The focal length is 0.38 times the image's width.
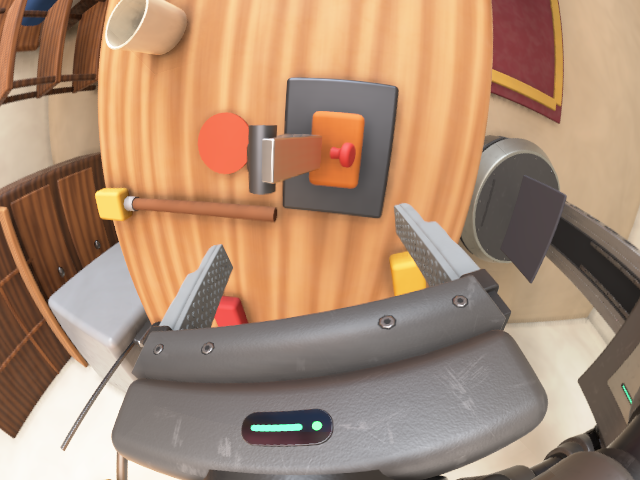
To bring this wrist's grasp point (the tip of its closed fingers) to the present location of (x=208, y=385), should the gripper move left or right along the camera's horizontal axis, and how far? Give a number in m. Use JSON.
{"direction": "left", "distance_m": 0.021}

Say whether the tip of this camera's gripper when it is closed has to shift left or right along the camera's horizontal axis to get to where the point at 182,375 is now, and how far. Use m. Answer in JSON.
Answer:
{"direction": "left", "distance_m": 0.031}

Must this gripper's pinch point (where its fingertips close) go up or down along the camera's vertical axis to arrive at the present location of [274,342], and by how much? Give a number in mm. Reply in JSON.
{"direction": "down", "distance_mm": 28}

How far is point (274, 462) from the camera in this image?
3.2 cm

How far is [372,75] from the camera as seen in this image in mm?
252

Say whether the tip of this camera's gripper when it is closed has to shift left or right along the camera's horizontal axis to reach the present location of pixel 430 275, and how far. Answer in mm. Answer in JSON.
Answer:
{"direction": "right", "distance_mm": 57}

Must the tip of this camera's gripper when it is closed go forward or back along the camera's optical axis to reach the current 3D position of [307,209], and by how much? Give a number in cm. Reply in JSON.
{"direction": "forward", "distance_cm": 18.1}

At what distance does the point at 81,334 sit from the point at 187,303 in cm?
91.5

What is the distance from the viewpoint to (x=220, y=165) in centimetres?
32.5

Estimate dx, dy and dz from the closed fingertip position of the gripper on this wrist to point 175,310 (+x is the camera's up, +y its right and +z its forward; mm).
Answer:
(-34, -61, -55)

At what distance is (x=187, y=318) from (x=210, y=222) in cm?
31.2

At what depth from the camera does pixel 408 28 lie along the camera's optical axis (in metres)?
0.21

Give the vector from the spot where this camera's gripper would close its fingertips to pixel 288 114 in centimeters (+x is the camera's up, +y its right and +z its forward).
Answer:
(15.5, -3.2, 12.4)

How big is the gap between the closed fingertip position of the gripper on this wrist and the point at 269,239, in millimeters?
235

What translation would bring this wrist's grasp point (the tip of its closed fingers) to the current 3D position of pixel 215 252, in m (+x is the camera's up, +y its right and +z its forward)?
(-0.009, -0.057, -0.011)

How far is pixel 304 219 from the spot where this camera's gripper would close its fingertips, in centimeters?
20.4

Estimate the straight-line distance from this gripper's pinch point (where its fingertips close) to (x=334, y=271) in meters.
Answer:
0.24

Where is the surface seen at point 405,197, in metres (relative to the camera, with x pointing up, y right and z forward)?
(0.059, 0.118, 0.320)

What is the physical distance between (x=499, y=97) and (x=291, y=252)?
1.12 meters

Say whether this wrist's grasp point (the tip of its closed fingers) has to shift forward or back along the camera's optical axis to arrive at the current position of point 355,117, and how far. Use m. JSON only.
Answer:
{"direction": "forward", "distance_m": 0.093}
